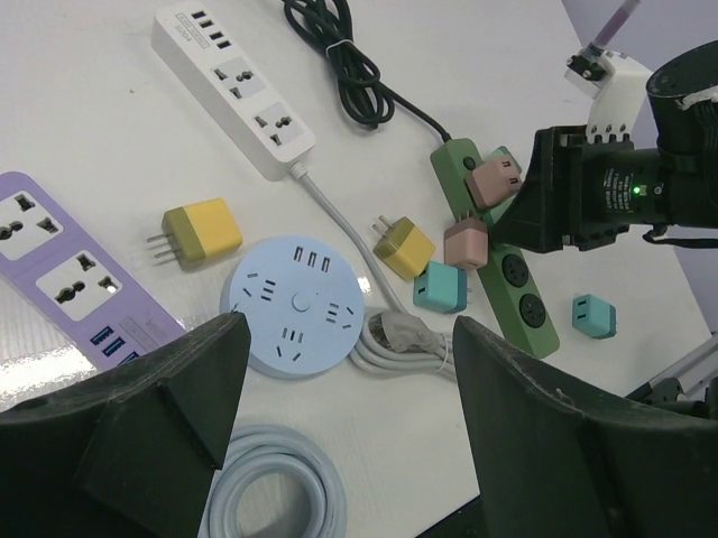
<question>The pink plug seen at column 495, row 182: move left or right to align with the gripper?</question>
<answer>Left</answer>
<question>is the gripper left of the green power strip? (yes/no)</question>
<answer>Yes</answer>
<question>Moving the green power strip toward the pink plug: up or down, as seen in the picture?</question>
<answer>Up</answer>
